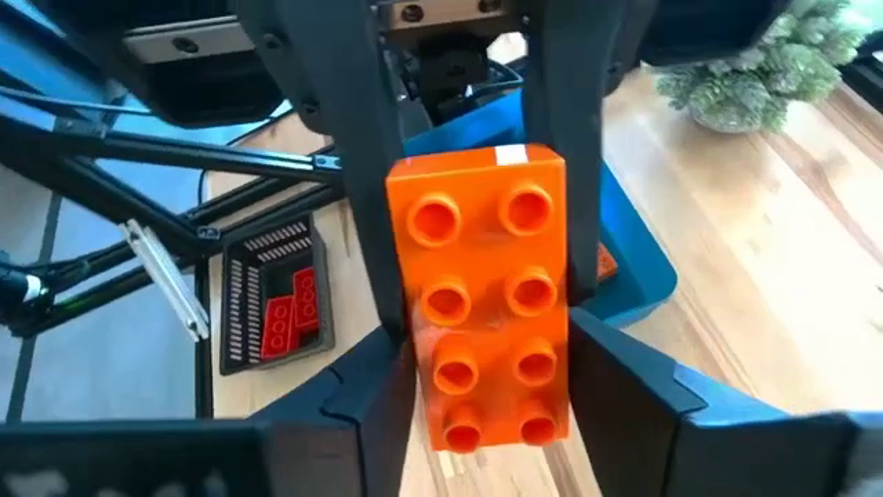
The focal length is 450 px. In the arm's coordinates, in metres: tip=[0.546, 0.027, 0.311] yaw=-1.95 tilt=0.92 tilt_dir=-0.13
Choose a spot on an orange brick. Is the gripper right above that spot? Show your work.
Orange brick: pixel (476, 199)
Where the gripper would land: (494, 326)
Gap right in the image ~ 0.006 m (as if seen from straight overhead; perspective puts the point's pixel left of the landing spot)
Gap up in the image ~ 0.009 m
Image right, in the arm's axes = (cos(yaw), sin(yaw)) = (cos(-1.95), sin(-1.95)) = (-0.370, -0.929)
Image up, in the arm's axes = (-sin(yaw), cos(yaw)) = (0.929, -0.370)
Move = gap right * image right + gap up * image up = 0.006 * (-0.370, -0.929) + 0.009 * (0.929, -0.370) = (0.006, -0.009) m
Goal = tip + move = (0.546, 0.027) + (0.006, -0.009) = (0.552, 0.018) m
Length of the move = sqrt(0.006**2 + (-0.009)**2) = 0.011 m
Lined up (within 0.02 m)? 0.011 < 0.02, so yes
